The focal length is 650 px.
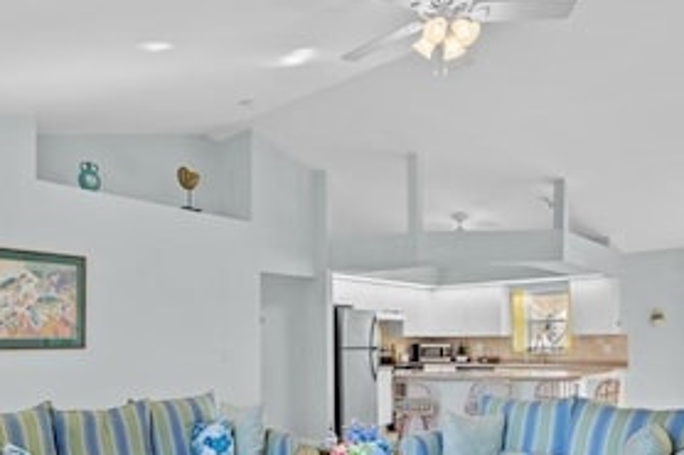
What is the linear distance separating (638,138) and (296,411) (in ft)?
13.9

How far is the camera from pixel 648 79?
202 inches

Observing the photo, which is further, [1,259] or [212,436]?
[1,259]

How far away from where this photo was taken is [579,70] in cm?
514

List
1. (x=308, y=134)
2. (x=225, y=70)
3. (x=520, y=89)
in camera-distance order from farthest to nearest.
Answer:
1. (x=308, y=134)
2. (x=520, y=89)
3. (x=225, y=70)

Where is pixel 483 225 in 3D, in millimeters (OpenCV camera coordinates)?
(1678, 43, 8223)

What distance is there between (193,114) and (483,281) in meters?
5.11

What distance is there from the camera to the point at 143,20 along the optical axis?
3433mm

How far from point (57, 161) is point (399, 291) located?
5100 millimetres

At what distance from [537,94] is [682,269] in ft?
13.1

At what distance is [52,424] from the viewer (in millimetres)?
3253

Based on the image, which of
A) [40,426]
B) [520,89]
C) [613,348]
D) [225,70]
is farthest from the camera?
[613,348]

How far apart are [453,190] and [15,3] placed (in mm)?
5123

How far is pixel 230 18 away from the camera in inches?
142

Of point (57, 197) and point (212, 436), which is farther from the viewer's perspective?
point (57, 197)

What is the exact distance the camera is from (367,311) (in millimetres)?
8031

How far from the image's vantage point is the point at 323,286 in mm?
7035

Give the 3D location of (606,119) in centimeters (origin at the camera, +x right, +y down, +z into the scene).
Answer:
(209, -80, 567)

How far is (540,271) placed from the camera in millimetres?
8116

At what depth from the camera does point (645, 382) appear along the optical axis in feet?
26.7

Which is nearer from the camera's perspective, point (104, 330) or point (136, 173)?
point (104, 330)

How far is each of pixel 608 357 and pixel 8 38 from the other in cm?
781

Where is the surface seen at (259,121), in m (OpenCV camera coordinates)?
(-0.80, -0.93, 6.27)
